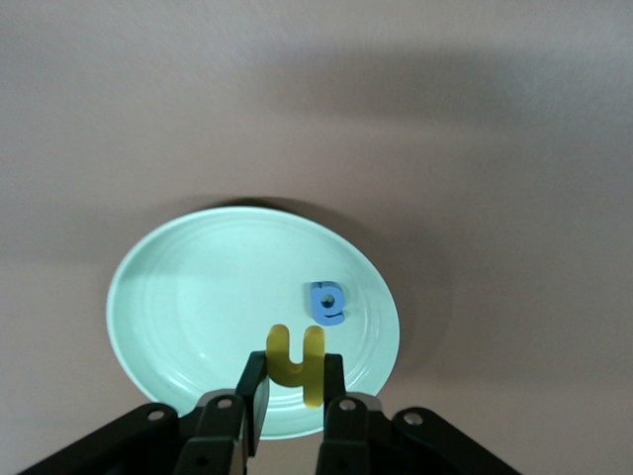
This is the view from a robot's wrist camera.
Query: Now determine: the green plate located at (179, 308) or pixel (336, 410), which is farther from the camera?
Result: The green plate located at (179, 308).
